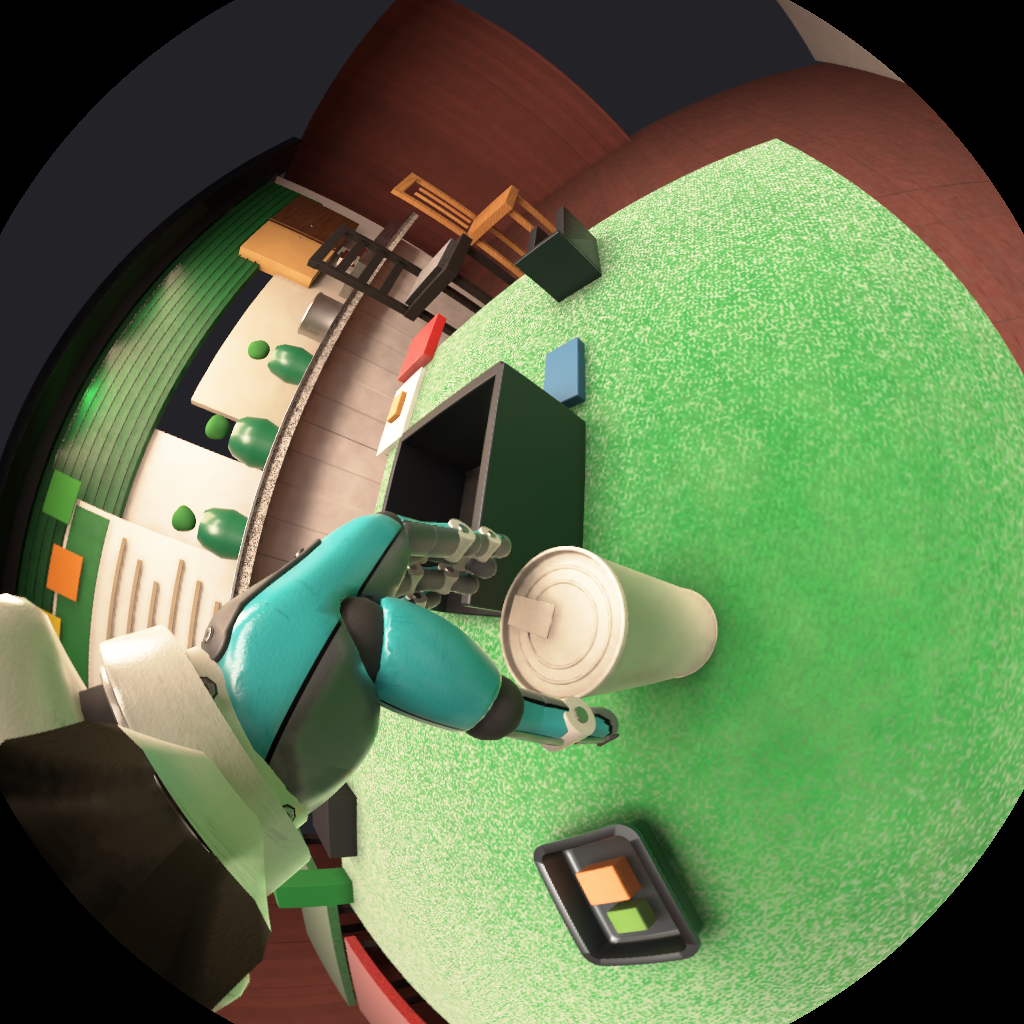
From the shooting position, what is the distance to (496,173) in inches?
105.46

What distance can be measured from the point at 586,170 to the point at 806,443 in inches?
173.65

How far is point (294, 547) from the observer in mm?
1457

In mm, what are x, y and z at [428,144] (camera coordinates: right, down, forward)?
(-929, -4088, 2277)

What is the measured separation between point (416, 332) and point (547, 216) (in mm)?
2075

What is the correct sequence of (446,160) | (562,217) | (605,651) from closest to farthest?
(605,651), (562,217), (446,160)

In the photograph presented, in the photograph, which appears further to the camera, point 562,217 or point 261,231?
point 261,231

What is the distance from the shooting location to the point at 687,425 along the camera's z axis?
0.248 m

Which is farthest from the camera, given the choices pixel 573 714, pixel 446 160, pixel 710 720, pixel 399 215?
pixel 399 215

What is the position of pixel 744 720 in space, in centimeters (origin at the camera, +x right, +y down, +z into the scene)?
(14.0, 12.6, 15.3)

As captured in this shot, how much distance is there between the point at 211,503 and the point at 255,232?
2.224 metres

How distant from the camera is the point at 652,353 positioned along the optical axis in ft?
0.962

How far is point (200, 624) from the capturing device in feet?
4.222

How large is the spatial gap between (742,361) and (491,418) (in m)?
0.208

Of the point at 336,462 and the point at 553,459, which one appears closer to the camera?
the point at 553,459

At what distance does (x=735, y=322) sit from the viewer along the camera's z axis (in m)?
0.230

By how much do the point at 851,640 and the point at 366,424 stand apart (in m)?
2.069

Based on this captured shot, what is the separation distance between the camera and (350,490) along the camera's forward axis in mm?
1713

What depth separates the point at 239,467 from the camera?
1.731 meters

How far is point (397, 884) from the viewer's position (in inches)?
12.01

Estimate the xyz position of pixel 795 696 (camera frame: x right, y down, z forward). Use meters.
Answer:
(0.163, 0.106, 0.135)

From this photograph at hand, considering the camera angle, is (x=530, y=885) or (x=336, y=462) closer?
(x=530, y=885)

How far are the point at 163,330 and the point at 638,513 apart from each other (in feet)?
9.503
